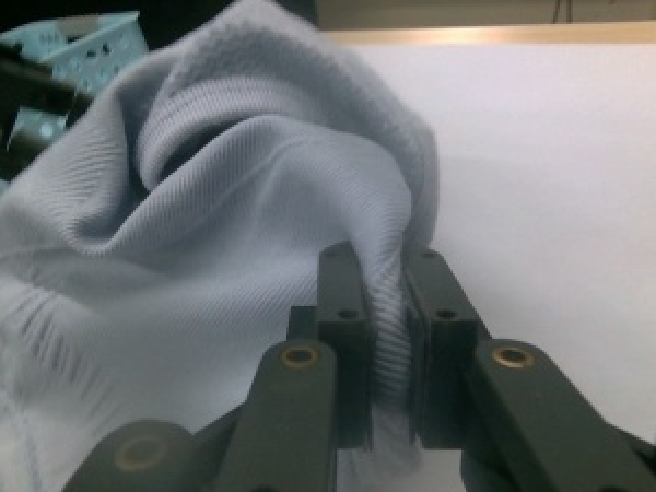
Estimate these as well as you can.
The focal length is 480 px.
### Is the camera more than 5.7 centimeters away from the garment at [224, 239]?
Yes

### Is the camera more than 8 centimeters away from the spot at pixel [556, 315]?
Yes

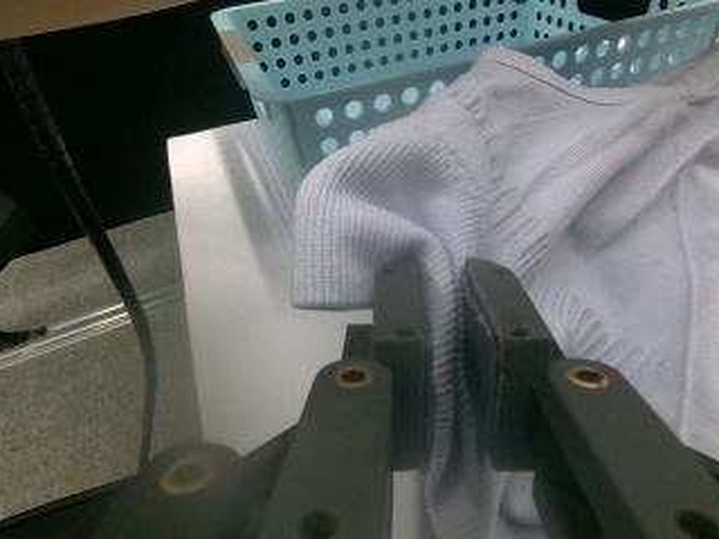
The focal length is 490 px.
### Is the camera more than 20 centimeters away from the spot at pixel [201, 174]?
Yes

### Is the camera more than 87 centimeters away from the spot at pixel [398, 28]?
No

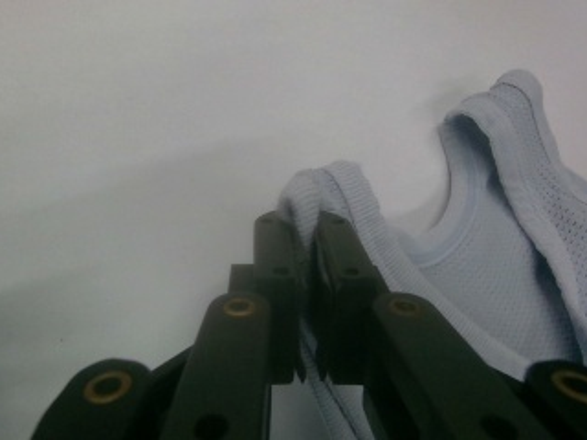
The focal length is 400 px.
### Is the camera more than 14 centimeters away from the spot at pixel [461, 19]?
Yes

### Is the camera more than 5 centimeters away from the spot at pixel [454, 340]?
Yes

